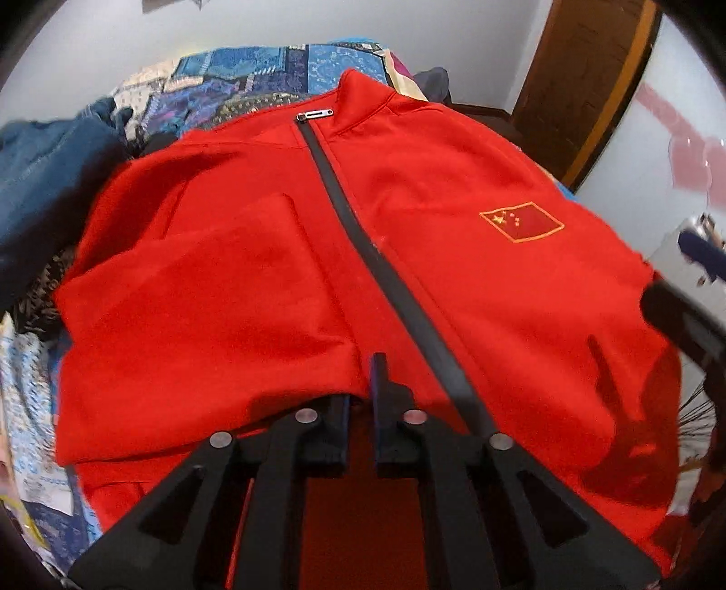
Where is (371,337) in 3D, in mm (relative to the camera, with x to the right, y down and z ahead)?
(3, 20, 124)

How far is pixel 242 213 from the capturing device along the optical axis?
0.159m

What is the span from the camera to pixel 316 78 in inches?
17.44

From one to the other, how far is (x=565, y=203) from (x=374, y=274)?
178 millimetres

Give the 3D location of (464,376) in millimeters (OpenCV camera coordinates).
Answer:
(41, 34, 105)

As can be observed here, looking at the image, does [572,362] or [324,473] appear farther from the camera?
[572,362]

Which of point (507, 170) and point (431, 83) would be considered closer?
point (507, 170)

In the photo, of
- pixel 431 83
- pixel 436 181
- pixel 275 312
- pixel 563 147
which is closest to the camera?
pixel 275 312

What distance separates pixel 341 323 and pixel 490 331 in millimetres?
68

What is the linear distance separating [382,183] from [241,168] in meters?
0.108

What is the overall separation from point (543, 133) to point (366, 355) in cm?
213.9

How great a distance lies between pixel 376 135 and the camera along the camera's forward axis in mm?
208

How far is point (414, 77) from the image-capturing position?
3.647 feet

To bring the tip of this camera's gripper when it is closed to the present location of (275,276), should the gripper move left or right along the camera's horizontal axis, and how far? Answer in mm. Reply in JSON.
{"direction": "left", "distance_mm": 46}

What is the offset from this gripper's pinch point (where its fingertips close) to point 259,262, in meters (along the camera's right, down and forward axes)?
(-0.056, -0.051, 0.011)

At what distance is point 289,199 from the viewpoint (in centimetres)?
17.2

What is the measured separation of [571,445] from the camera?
81 millimetres

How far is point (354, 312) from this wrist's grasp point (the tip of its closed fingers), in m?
0.026

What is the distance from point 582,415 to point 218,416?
6.10 inches

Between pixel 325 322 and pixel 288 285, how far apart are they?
30 millimetres

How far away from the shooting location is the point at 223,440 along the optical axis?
0.065m

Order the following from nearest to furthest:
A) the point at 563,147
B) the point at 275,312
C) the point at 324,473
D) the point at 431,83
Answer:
the point at 324,473 < the point at 275,312 < the point at 431,83 < the point at 563,147

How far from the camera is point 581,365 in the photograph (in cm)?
10.1

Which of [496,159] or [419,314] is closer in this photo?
[419,314]

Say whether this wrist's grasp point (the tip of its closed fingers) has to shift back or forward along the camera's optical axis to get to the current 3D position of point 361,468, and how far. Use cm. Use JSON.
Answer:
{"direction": "back", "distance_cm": 3.3}

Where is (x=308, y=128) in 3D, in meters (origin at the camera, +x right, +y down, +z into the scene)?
(-0.049, -0.145, 0.211)

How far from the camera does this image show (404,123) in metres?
0.214
